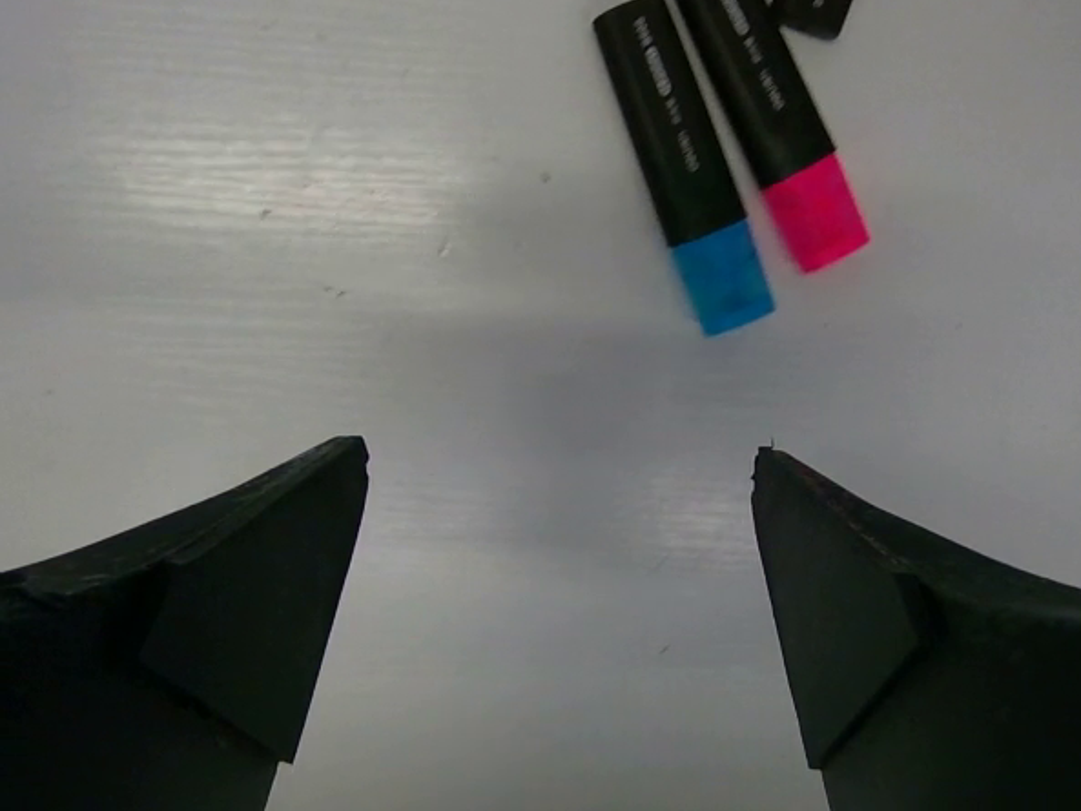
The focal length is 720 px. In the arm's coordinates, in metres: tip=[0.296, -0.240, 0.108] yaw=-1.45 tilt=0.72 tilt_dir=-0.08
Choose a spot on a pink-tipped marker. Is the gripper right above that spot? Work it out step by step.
Pink-tipped marker: at (768, 101)
Going straight down, the gripper lands at: (520, 379)
Offset right in the picture ≈ 0.075 m
Offset up in the picture ≈ 0.088 m
Picture right, in the arm's axes = (cos(yaw), sin(yaw)) = (cos(-1.45), sin(-1.45)) = (0.121, -0.993)
Picture up, in the arm's axes = (-sin(yaw), cos(yaw)) = (0.993, 0.121)
Move = offset right * picture right + offset up * picture up = 0.075 * (0.121, -0.993) + 0.088 * (0.993, 0.121) = (0.096, -0.064) m
Goal = tip + move = (0.296, -0.240) + (0.096, -0.064) = (0.392, -0.304) m
Distance to move = sqrt(0.096^2 + (-0.064)^2) = 0.115 m
Lined up (within 0.02 m)? 0.115 >= 0.02, so no
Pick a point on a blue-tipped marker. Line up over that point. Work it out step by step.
Blue-tipped marker: at (684, 164)
Going straight down, the gripper lands at: (520, 379)
Offset right in the picture ≈ 0.050 m
Offset up in the picture ≈ 0.069 m
Picture right, in the arm's axes = (cos(yaw), sin(yaw)) = (cos(-1.45), sin(-1.45)) = (0.121, -0.993)
Picture up, in the arm's axes = (-sin(yaw), cos(yaw)) = (0.993, 0.121)
Move = offset right * picture right + offset up * picture up = 0.050 * (0.121, -0.993) + 0.069 * (0.993, 0.121) = (0.075, -0.041) m
Goal = tip + move = (0.296, -0.240) + (0.075, -0.041) = (0.371, -0.281) m
Distance to move = sqrt(0.075^2 + (-0.041)^2) = 0.085 m
Already lined up (within 0.02 m)? 0.085 >= 0.02, so no
